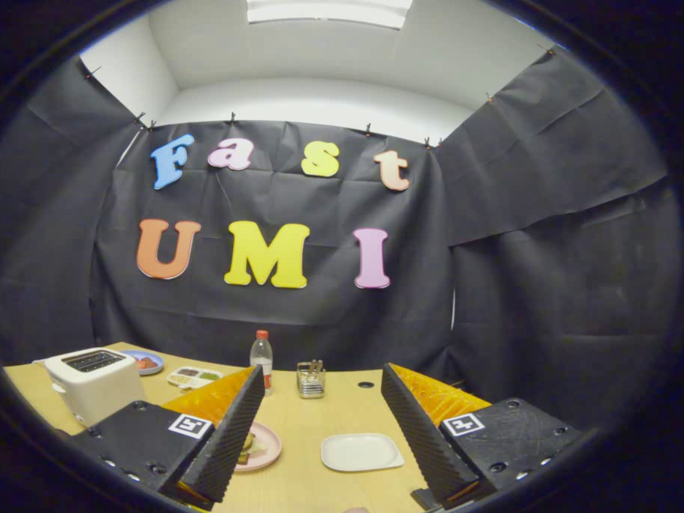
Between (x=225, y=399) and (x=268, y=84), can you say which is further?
(x=268, y=84)

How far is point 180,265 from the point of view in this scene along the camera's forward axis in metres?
0.91

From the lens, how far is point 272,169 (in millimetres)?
1116

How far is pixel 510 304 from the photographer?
75.5cm

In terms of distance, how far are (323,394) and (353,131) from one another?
1.52m

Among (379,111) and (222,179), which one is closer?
(222,179)

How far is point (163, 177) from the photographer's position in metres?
0.94

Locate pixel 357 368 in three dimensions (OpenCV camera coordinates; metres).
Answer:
(0.078, 0.604, 1.020)

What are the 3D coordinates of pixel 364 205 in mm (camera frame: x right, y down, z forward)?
(111, -290, 1177)

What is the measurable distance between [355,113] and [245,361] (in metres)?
1.77

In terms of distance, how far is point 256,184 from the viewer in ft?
3.54

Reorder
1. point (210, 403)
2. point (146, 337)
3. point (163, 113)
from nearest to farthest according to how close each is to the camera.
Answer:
point (210, 403) → point (146, 337) → point (163, 113)

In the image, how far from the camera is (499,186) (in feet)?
2.78

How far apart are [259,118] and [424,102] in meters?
1.38

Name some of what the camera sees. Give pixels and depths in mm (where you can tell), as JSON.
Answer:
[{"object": "toaster", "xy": [95, 382]}, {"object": "wooden table", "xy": [338, 406], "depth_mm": 534}, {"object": "pink plate", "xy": [268, 441]}, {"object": "bottle", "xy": [261, 359], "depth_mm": 575}]

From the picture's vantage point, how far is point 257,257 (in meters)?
1.02

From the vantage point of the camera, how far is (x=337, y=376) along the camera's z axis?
795mm

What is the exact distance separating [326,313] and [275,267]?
0.32m
